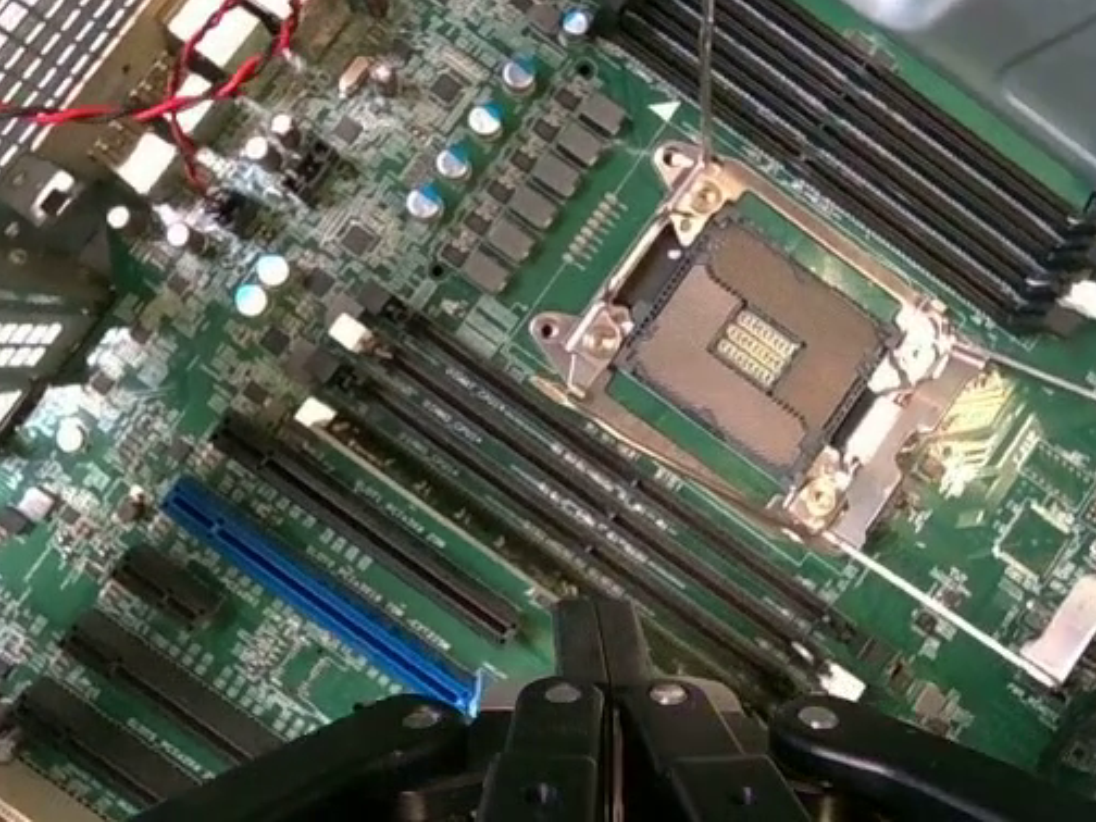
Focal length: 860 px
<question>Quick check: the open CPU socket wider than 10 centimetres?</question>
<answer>No</answer>
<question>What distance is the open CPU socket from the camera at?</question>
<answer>22.7 centimetres from the camera.</answer>
